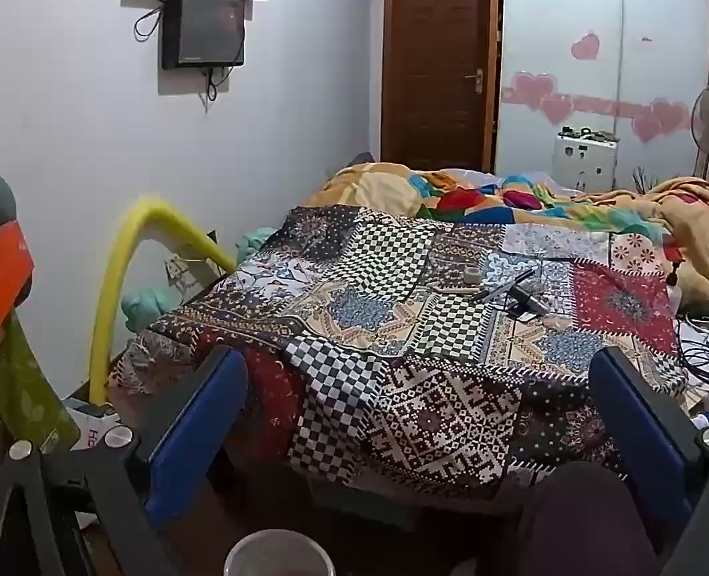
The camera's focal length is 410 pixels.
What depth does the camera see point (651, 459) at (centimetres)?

That's 7.2 cm.

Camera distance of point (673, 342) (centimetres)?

Roughly 61.1 cm from the viewpoint.

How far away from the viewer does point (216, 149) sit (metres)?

Maybe 1.570 m.

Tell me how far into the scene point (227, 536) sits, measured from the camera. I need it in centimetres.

Close to 79.4 cm.

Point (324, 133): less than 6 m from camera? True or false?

True.

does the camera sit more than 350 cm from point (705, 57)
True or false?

False.

